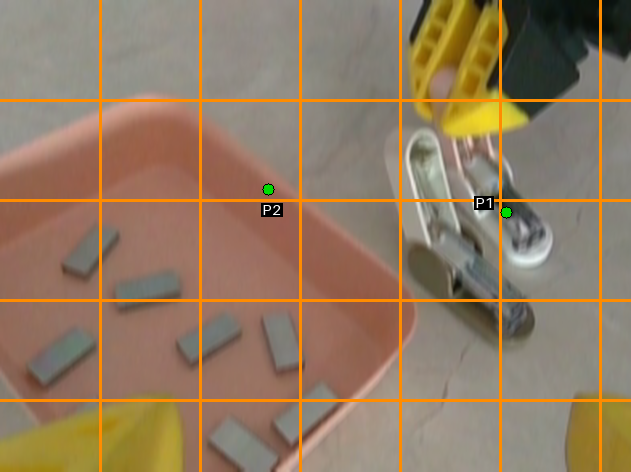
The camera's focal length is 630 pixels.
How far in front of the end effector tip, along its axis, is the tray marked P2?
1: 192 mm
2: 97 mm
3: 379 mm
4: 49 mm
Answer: 1: 192 mm
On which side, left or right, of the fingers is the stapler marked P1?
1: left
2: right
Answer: 2: right
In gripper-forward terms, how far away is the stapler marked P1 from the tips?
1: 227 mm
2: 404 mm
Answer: 1: 227 mm
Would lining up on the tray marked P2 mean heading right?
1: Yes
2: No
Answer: 2: No
